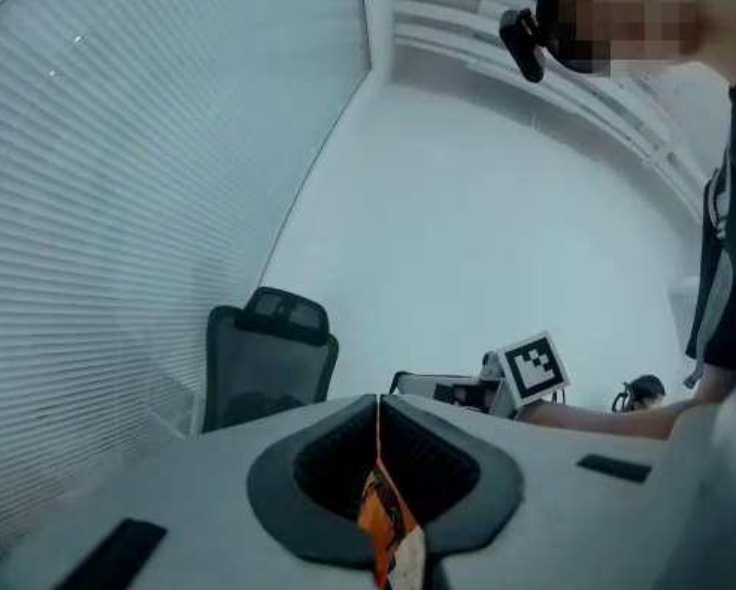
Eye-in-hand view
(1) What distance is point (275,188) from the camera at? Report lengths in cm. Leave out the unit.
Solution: 84.5
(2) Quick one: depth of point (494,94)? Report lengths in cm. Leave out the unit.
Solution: 122.4
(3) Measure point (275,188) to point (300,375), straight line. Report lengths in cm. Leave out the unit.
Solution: 76.9
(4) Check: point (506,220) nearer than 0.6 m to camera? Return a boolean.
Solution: False
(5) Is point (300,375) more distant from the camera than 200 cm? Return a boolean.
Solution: False
